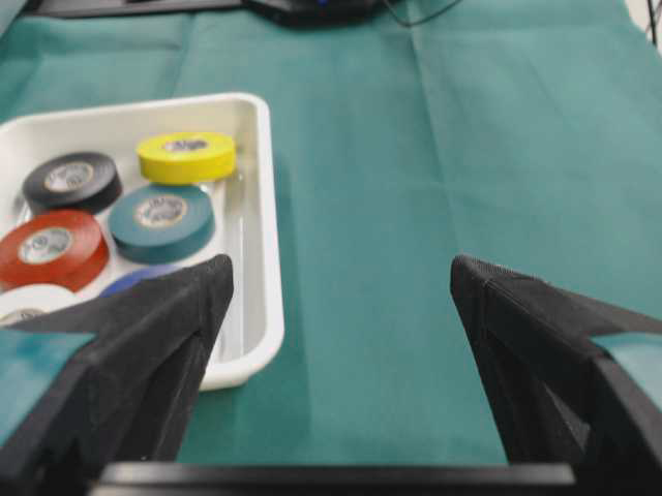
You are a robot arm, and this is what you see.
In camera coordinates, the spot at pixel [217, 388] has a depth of 34 centimeters.
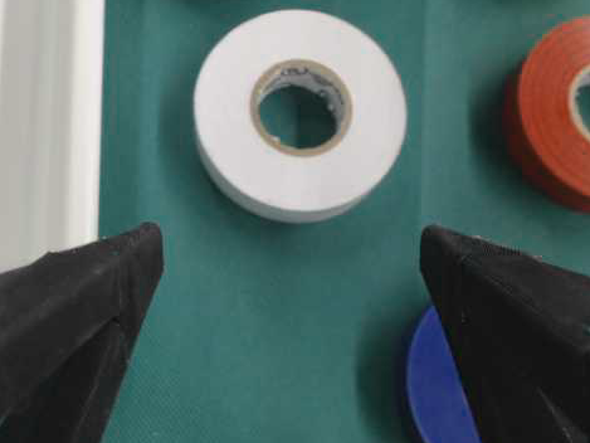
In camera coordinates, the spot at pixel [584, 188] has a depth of 29 centimeters.
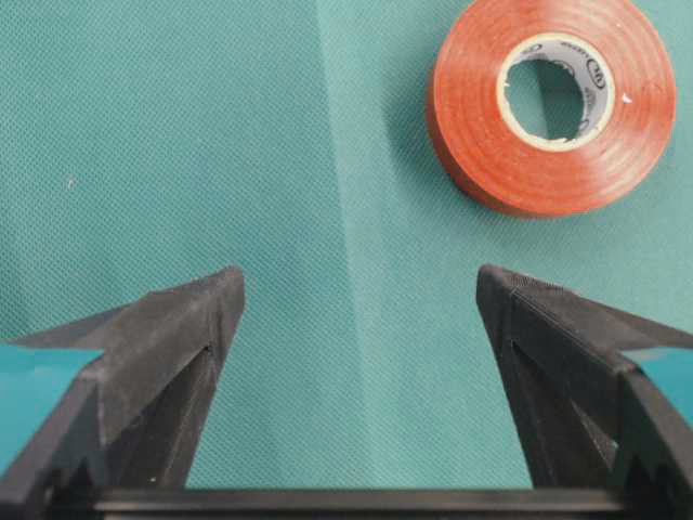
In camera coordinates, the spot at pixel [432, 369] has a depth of 22 centimeters.
